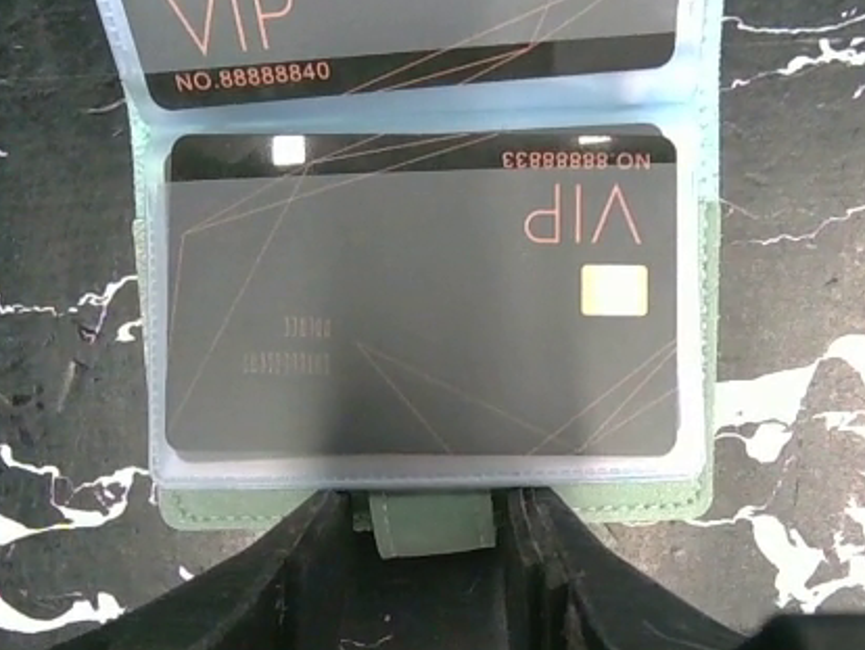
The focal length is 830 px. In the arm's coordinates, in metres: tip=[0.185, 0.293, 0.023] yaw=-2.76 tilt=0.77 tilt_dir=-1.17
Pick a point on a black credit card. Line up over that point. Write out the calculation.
Black credit card: at (458, 293)
Spot straight below the gripper: (427, 497)
Offset right in the image ~ 0.006 m
Offset up in the image ~ 0.036 m
Image right, in the arm's axes = (cos(yaw), sin(yaw)) = (cos(-2.76), sin(-2.76)) = (-0.928, -0.372)
Image up, in the arm's axes = (-sin(yaw), cos(yaw)) = (0.372, -0.928)
Move = offset right * image right + offset up * image up = 0.006 * (-0.928, -0.372) + 0.036 * (0.372, -0.928) = (0.008, -0.036) m
Target = tip + move = (0.185, 0.293) + (0.008, -0.036) = (0.193, 0.257) m
Length of the move = sqrt(0.008**2 + (-0.036)**2) = 0.037 m
Lined up before moving (within 0.02 m)? 0.037 >= 0.02, so no
